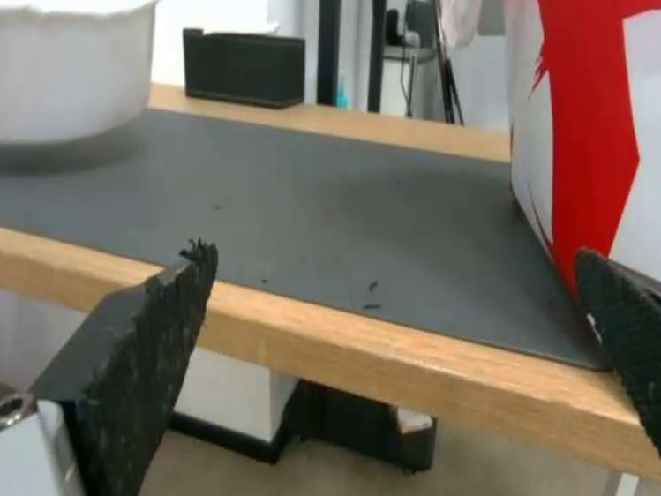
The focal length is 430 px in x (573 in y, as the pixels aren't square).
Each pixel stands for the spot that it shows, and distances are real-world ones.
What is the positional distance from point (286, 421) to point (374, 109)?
0.914 meters

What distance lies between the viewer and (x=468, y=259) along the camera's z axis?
34.7cm

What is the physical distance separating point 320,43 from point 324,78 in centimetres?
6.1

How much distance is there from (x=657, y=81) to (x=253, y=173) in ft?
1.259

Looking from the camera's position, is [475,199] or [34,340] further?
[34,340]

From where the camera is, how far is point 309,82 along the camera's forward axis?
1144mm

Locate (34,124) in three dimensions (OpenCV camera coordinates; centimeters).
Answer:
(-27.1, -8.5, 41.8)

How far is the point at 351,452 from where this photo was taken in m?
1.251

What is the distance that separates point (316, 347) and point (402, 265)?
0.320 feet

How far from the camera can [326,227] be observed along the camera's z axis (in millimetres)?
381

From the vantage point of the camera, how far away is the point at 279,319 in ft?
0.916

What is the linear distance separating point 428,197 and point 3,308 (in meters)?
1.451

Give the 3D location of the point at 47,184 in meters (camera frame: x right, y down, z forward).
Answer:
(-0.269, -0.045, 0.432)

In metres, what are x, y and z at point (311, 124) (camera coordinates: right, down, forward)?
(-0.031, -0.158, 0.747)

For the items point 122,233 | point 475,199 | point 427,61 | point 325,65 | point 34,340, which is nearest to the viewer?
point 122,233

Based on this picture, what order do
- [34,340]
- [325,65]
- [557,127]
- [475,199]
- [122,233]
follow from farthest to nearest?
1. [34,340]
2. [325,65]
3. [475,199]
4. [122,233]
5. [557,127]

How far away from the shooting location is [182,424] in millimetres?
1306

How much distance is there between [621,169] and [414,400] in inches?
5.79

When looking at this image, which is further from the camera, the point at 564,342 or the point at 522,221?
the point at 522,221

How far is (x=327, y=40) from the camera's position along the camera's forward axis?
103.5 cm

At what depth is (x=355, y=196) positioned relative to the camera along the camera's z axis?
0.446 m

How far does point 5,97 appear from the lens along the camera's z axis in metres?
0.400

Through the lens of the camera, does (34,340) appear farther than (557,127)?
Yes
